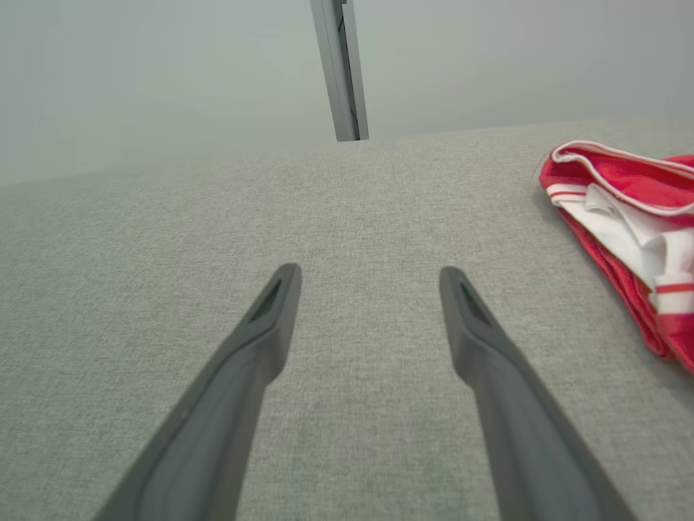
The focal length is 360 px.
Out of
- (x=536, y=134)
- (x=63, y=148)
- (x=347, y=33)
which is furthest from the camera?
(x=63, y=148)

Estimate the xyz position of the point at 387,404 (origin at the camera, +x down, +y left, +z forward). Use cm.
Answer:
(6.0, -1.7, 14.9)

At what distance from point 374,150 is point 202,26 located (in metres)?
0.455

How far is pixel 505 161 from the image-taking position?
11.38 inches

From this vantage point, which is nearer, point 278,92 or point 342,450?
point 342,450

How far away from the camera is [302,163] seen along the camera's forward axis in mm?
353

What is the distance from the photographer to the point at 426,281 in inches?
7.63

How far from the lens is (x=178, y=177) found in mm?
372

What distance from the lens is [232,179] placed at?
1.128 ft

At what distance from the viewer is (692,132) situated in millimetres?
304

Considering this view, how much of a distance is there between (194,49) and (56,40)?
25.3 centimetres

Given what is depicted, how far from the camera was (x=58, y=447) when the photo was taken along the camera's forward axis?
6.37 inches

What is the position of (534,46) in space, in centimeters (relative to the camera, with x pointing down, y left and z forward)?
(-34.3, -30.0, 53.4)

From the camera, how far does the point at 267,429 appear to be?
15.1cm

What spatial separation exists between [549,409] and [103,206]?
1.289 feet

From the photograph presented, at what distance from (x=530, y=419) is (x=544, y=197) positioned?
0.216m

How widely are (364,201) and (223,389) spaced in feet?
0.698

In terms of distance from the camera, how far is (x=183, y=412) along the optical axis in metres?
0.065

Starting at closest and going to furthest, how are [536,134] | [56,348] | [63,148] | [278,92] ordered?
[56,348], [536,134], [278,92], [63,148]

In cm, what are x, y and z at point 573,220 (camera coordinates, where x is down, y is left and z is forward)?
(-2.4, -13.7, 20.2)

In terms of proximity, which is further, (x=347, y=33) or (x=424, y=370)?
(x=347, y=33)

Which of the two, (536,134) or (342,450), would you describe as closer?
(342,450)

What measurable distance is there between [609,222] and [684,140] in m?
0.213
